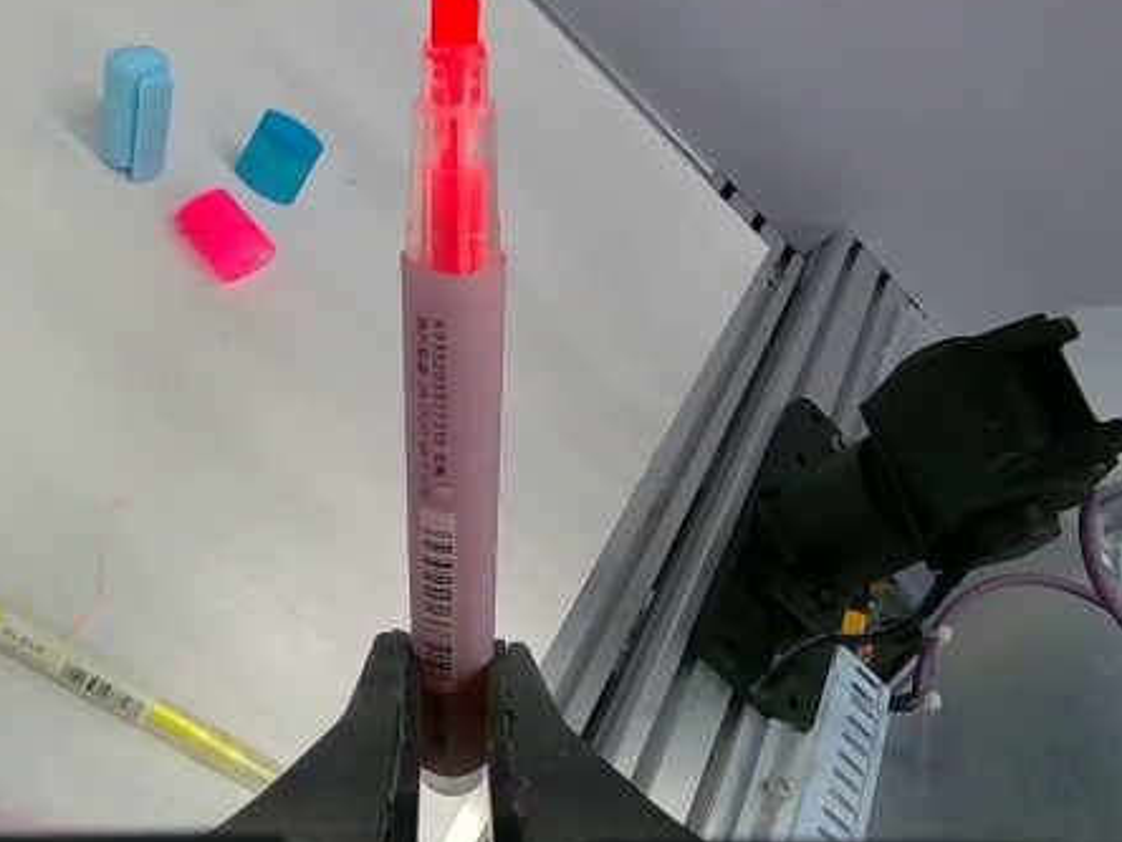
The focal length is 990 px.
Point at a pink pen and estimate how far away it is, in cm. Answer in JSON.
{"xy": [453, 254], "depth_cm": 9.8}
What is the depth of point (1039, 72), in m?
0.588
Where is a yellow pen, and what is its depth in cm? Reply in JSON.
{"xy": [8, 633], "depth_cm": 27.1}
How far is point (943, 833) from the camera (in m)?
0.472
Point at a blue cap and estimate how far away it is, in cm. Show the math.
Location: (284, 147)
Opposite edges: (258, 194), (298, 123)
Apparent size = sqrt((298 - 258)^2 + (194 - 123)^2) = 81 px
Actual size ≈ 3.2 cm
Distance = focal length * actual size / apparent size = 990 * 3.2 / 81 = 39.1 cm
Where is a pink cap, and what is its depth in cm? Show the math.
Location: (216, 223)
Opposite edges: (194, 201), (256, 271)
Apparent size = sqrt((256 - 194)^2 + (271 - 201)^2) = 94 px
Actual size ≈ 3.4 cm
Distance = focal length * actual size / apparent size = 990 * 3.4 / 94 = 35.8 cm
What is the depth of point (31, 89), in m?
0.361
